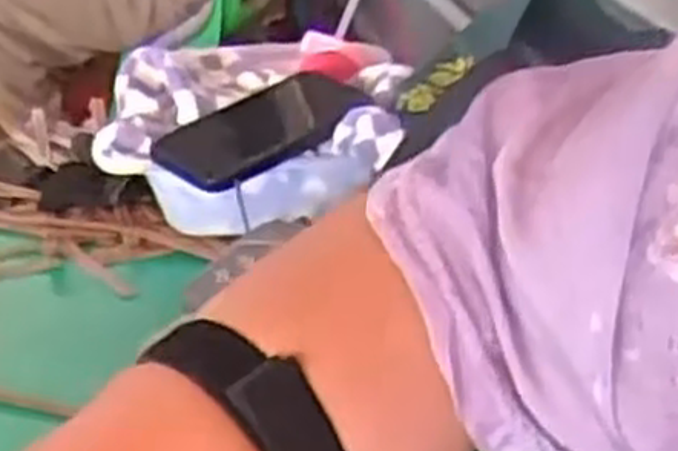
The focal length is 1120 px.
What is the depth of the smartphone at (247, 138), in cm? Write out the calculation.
Edges: (171, 173), (356, 87)
Real span across the line of sight ≈ 14.1 cm
Span in pixels = sqrt((356 - 171)^2 + (173 - 87)^2) = 204 px
Depth = focal length * real span / span in pixels = 1120 * 14.1 / 204 = 77.4 cm
